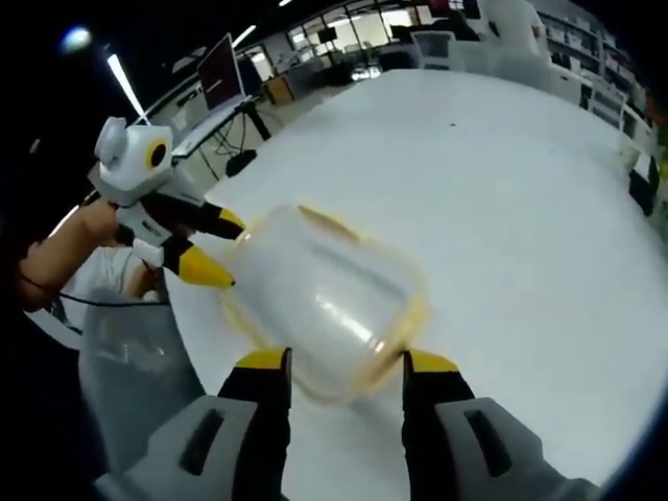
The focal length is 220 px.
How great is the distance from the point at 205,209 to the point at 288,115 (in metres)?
3.782

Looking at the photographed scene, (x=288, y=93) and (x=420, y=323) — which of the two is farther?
(x=288, y=93)

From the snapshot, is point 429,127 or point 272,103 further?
point 272,103

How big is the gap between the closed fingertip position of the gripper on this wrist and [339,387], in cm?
7.3

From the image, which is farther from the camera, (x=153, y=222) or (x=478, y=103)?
(x=478, y=103)

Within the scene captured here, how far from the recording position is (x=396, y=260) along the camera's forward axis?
221 mm

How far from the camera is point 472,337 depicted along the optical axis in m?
0.154

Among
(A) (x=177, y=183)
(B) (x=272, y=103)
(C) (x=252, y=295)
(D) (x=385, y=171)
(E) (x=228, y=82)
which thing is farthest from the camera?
(B) (x=272, y=103)

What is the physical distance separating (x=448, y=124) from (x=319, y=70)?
16.365ft

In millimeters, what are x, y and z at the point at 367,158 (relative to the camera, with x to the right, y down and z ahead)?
(41, -158, 339)

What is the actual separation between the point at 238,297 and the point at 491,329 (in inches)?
10.85

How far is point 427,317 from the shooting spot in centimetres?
17.9

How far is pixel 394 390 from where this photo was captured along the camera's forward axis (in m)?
0.152

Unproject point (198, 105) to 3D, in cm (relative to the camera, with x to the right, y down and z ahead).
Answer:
(-345.0, -354.6, 355.0)

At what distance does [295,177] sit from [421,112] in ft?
1.026

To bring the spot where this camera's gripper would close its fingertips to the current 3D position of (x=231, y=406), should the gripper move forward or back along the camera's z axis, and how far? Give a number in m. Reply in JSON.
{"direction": "back", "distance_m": 0.078}

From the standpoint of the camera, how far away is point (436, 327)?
0.170 m

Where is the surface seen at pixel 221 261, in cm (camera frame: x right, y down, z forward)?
(-19.1, 1.2, 31.2)

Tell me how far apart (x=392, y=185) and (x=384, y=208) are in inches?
1.73

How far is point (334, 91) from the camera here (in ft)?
10.845

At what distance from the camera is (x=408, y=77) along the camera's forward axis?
0.607 m

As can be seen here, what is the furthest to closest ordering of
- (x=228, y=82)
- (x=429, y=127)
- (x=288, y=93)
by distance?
(x=288, y=93)
(x=228, y=82)
(x=429, y=127)

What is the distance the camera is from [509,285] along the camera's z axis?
0.535 ft

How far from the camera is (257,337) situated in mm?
221

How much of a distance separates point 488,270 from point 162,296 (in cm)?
84.6

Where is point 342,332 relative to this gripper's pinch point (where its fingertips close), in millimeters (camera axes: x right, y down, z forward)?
(-11, 18, 71)

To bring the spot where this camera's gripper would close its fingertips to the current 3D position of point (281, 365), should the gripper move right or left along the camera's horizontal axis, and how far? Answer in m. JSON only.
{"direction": "left", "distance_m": 0.038}
